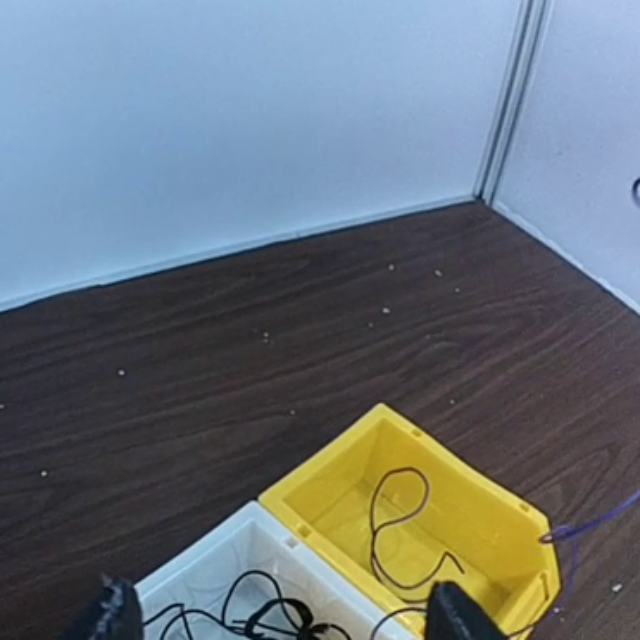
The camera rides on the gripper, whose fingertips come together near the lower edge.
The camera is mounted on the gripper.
**Fingertips to the small yellow bin at [475, 518], what's the distance? Answer in mm. Format: JSON**
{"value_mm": 307}

**Which way, and how far, should the hand shift sideways to be centered on the white plastic bin at [249, 542]? Answer in mm. Format: JSON Positive means right.**
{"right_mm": -19}

**How far in front of the tool tip does the white plastic bin at [249, 542] sit along the tool axis, ignoring sideways offset? Answer in mm. Format: JSON**
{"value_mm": 176}

